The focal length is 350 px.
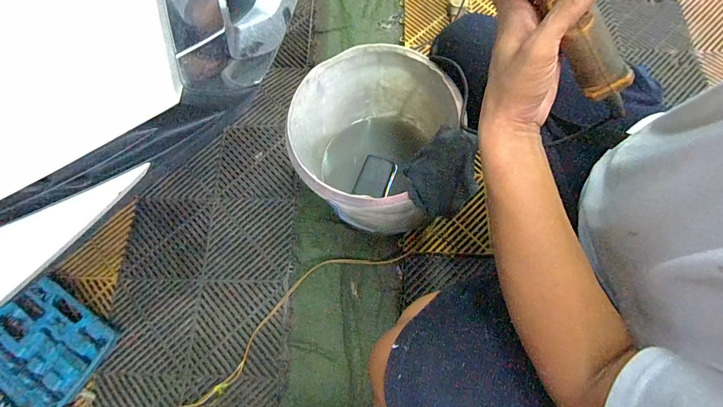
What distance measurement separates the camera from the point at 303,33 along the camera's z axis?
1034 mm

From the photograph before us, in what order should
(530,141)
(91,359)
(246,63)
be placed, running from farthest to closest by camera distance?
1. (91,359)
2. (246,63)
3. (530,141)

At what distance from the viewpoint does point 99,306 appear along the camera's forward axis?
78.2 centimetres

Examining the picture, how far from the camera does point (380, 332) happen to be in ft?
2.471

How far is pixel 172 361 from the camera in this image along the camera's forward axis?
73.9 centimetres

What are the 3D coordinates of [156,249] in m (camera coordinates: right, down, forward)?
(-0.492, 0.110, 0.831)

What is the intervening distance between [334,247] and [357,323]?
0.178m

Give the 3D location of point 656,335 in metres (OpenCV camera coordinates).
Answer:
(0.258, 0.115, 0.302)

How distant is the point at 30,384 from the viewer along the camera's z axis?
2.315 ft

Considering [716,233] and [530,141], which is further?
[530,141]

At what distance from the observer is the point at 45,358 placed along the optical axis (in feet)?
2.386

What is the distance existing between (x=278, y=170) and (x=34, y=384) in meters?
0.665

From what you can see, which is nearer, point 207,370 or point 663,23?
point 207,370

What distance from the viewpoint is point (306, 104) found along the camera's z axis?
63.8cm

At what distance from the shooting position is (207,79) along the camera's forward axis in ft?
1.268

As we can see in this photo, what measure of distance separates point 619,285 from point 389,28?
3.051 ft

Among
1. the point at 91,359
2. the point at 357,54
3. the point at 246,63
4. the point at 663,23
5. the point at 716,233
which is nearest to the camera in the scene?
the point at 716,233

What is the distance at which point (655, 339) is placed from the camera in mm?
301

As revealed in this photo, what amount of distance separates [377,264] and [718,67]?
3.444 feet

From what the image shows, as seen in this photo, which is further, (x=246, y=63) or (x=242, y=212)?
(x=242, y=212)

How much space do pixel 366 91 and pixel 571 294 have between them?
0.562m

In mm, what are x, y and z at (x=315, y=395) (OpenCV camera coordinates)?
(-96, 396, 715)

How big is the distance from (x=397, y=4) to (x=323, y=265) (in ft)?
2.711
